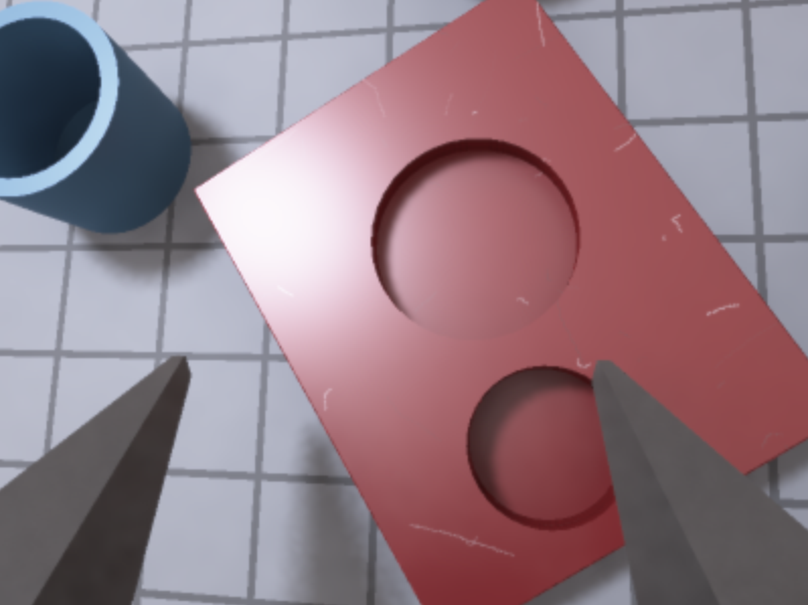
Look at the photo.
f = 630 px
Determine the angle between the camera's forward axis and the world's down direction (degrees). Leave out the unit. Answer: 13
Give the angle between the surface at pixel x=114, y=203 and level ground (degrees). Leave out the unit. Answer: 87
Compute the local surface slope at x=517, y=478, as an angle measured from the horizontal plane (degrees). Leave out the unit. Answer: 0
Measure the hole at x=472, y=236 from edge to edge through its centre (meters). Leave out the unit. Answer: 0.05
